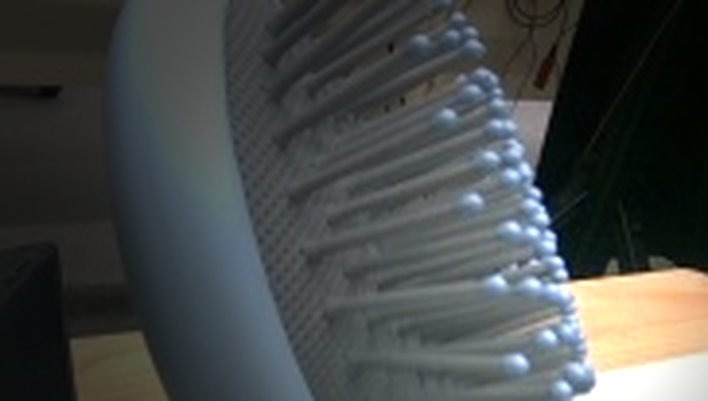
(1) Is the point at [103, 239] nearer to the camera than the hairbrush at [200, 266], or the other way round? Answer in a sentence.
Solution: The hairbrush at [200, 266] is closer to the camera.
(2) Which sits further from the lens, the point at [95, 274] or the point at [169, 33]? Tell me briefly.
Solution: Looks like the point at [95, 274].
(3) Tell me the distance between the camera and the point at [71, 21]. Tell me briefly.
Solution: Looks like 127 cm.
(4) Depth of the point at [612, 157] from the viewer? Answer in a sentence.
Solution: The depth is 137 cm.
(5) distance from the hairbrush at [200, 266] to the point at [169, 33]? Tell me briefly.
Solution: Approximately 2 cm.
